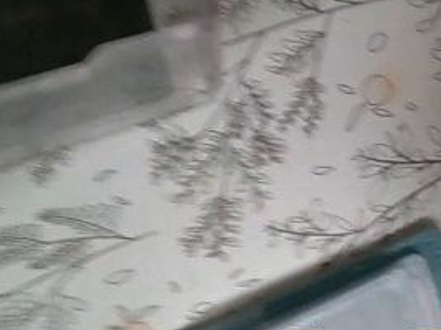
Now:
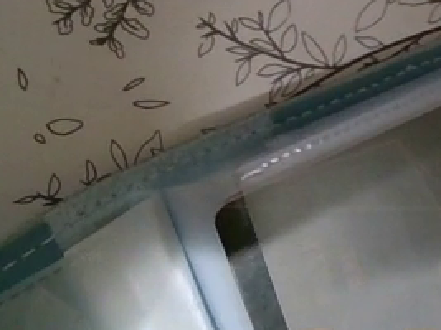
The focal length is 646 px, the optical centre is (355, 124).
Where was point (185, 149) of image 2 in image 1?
[274, 305]
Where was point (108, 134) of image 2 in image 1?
[226, 306]
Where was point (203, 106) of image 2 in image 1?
[280, 276]
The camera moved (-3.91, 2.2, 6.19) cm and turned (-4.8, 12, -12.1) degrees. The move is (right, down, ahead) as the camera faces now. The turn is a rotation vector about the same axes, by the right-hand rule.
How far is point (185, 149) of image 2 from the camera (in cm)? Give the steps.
In image 1: (274, 305)
Lens distortion: small
With the camera's turn undone = (274, 305) rotated by (4.8, -12, 12.1) degrees = (102, 220)
Parallax in x = 102 - 185 = -83 px
Pixels from centre = 102 - 355 = -253 px
Depth = (focal length * move right - pixels from centre * move ahead) / parallax = (646 * (-3.91) - (-253) * 6.19) / (-83) = (-2525.86 - (-1566.07)) / (-83) = -959.79 / (-83) = 11.6 cm
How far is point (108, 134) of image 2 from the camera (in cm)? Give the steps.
In image 1: (226, 306)
Lens distortion: small
With the camera's turn undone = (226, 306) rotated by (4.8, -12, 12.1) degrees = (49, 213)
Parallax in y = 213 - 134 = 79 px
Pixels from centre = 213 - 124 = 89 px
Depth = (focal length * move down - pixels from centre * move ahead) / parallax = (646 * 2.2 - 89 * 6.19) / 79 = (1421.2 - 550.91) / 79 = 870.29 / 79 = 11.0 cm
